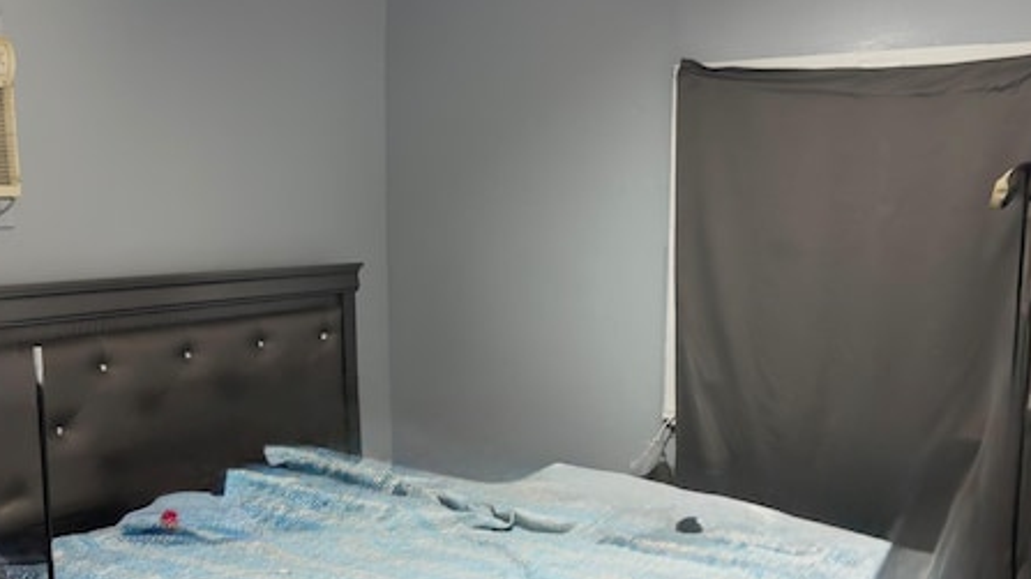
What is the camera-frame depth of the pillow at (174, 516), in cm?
225.2
